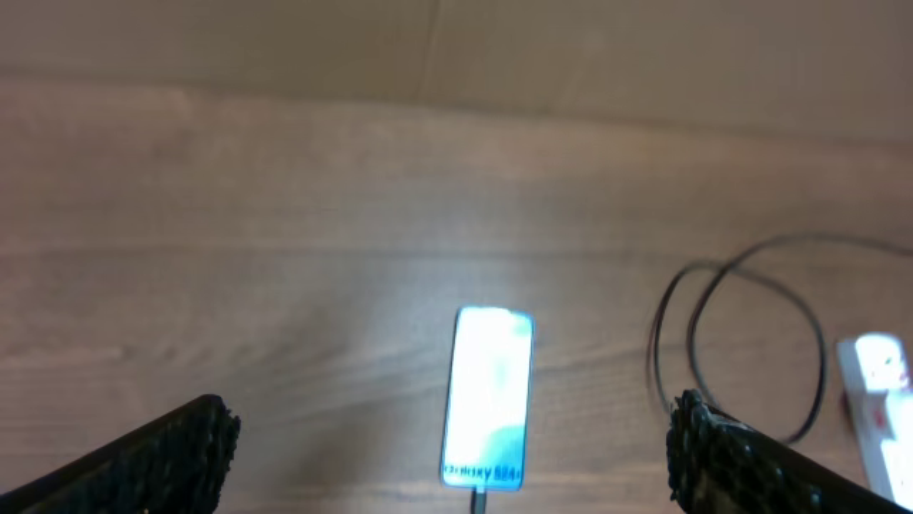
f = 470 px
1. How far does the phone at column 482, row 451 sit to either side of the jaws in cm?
2.3 centimetres right.
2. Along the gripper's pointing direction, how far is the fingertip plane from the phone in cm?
About 22.7 centimetres.
